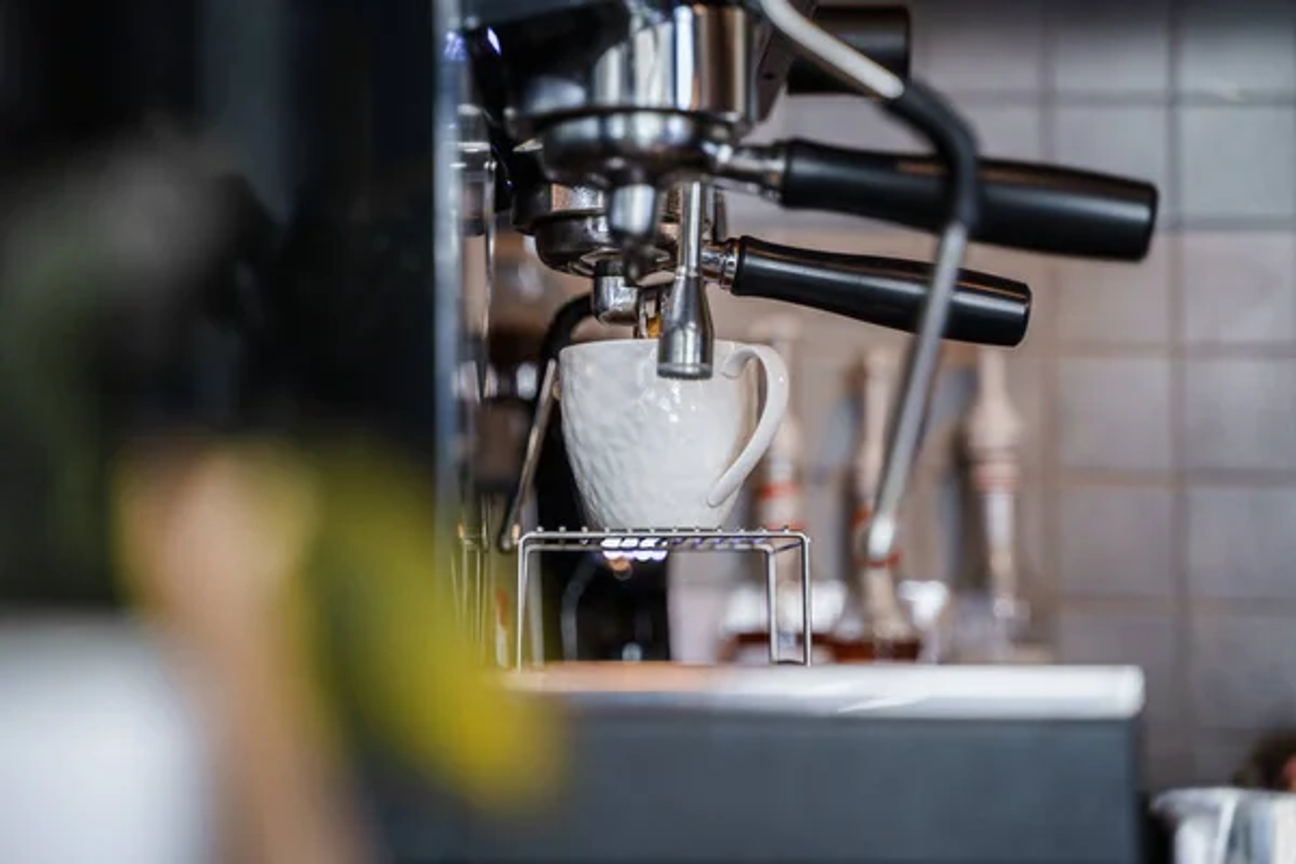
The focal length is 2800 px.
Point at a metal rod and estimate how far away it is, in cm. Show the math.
Location: (914, 394)
Edge pixels: (871, 562), (957, 225)
Size in the image = sqrt((957 - 871)^2 + (562 - 225)^2) = 348 px
Actual size ≈ 12.6 cm
Depth = focal length * actual size / size in the image = 2800 * 12.6 / 348 = 101.4 cm
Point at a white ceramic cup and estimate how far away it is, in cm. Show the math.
Location: (664, 433)
Edge pixels: (567, 443), (783, 415)
Size in the image = sqrt((783 - 567)^2 + (443 - 415)^2) = 218 px
Actual size ≈ 9.7 cm
Depth = focal length * actual size / size in the image = 2800 * 9.7 / 218 = 124.6 cm
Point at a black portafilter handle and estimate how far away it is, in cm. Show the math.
Location: (1003, 201)
Edge pixels: (783, 171), (1154, 223)
Size in the image = sqrt((1154 - 783)^2 + (223 - 171)^2) = 375 px
Actual size ≈ 14.4 cm
Depth = focal length * actual size / size in the image = 2800 * 14.4 / 375 = 107.5 cm
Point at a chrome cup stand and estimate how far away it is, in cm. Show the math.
Location: (670, 547)
Edge pixels: (519, 562), (808, 569)
Size in the image = sqrt((808 - 519)^2 + (569 - 562)^2) = 289 px
Actual size ≈ 12.5 cm
Depth = focal length * actual size / size in the image = 2800 * 12.5 / 289 = 121.1 cm
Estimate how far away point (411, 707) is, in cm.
98.4
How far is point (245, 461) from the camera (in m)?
1.007
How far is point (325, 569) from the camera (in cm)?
99.9
